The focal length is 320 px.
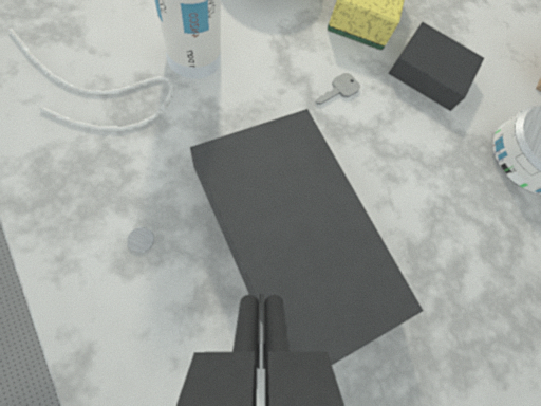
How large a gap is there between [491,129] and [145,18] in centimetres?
37.5

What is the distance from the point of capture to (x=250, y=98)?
304 millimetres

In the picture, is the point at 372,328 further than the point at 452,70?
No

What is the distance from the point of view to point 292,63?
1.070 ft

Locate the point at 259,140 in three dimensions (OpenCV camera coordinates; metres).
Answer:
(-0.009, -0.049, 0.250)

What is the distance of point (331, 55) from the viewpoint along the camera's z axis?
33.8 centimetres

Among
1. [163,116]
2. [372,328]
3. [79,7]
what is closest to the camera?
[372,328]

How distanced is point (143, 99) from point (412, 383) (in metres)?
0.321

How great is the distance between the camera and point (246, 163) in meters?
0.241

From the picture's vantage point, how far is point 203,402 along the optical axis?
8.1cm

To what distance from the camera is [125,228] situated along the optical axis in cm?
24.6

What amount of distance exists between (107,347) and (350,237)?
18.6 centimetres

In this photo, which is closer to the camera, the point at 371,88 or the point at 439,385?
the point at 439,385

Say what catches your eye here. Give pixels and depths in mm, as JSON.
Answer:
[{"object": "coin", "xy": [141, 239], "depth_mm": 243}, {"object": "key", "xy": [341, 88], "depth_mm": 320}, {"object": "box", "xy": [303, 235], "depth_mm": 228}]

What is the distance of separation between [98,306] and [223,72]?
0.756 feet

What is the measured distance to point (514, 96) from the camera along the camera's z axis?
0.356 metres

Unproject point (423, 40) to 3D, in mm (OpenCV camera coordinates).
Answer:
(160, -169, 332)

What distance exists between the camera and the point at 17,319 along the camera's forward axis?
0.911m
